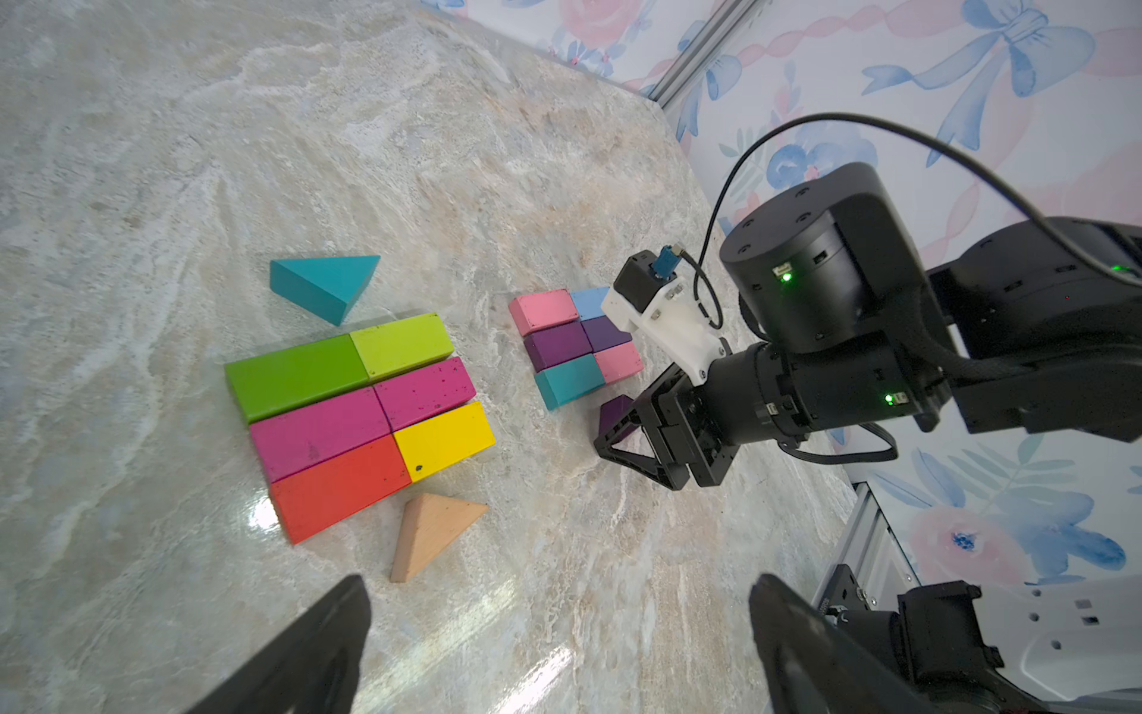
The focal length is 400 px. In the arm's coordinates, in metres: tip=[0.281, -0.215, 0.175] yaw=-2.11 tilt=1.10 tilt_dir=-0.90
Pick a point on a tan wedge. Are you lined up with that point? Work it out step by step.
Tan wedge: pixel (432, 532)
Where the gripper would land if it went straight down: (387, 598)
Error right in the image ≈ 0.010 m
Error up in the image ≈ 0.028 m
Image right, in the arm's axes = (cos(yaw), sin(yaw)) = (cos(-2.11), sin(-2.11)) = (-0.513, -0.858)
Image up, in the arm's axes = (-sin(yaw), cos(yaw)) = (0.858, -0.513)
Move = error right × image right + error up × image up = 0.010 × (-0.513, -0.858) + 0.028 × (0.858, -0.513) = (0.019, -0.023) m
New position = tip + move = (0.281, -0.215) + (0.019, -0.023) = (0.300, -0.238) m
Length of the move = √(0.019² + (-0.023)²) = 0.030 m
Lined up (within 0.02 m)? 0.030 ≥ 0.02, so no
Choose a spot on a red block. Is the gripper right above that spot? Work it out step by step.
Red block: pixel (336, 488)
Where the gripper would land if it went straight down: (387, 598)
Error right in the image ≈ -0.039 m
Error up in the image ≈ 0.045 m
Image right, in the arm's axes = (cos(yaw), sin(yaw)) = (cos(-2.11), sin(-2.11)) = (-0.513, -0.858)
Image up, in the arm's axes = (-sin(yaw), cos(yaw)) = (0.858, -0.513)
Move = error right × image right + error up × image up = -0.039 × (-0.513, -0.858) + 0.045 × (0.858, -0.513) = (0.059, 0.010) m
New position = tip + move = (0.281, -0.215) + (0.059, 0.010) = (0.340, -0.205) m
Length of the move = √(0.059² + 0.010²) = 0.060 m
Lined up (within 0.02 m)? 0.060 ≥ 0.02, so no
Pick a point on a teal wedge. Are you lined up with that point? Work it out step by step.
Teal wedge: pixel (325, 285)
Where the gripper would land if it went straight down: (387, 598)
Error right in the image ≈ -0.072 m
Error up in the image ≈ 0.143 m
Image right, in the arm's axes = (cos(yaw), sin(yaw)) = (cos(-2.11), sin(-2.11)) = (-0.513, -0.858)
Image up, in the arm's axes = (-sin(yaw), cos(yaw)) = (0.858, -0.513)
Move = error right × image right + error up × image up = -0.072 × (-0.513, -0.858) + 0.143 × (0.858, -0.513) = (0.160, -0.012) m
New position = tip + move = (0.281, -0.215) + (0.160, -0.012) = (0.441, -0.227) m
Length of the move = √(0.160² + (-0.012)²) = 0.160 m
Lined up (within 0.02 m)? 0.160 ≥ 0.02, so no
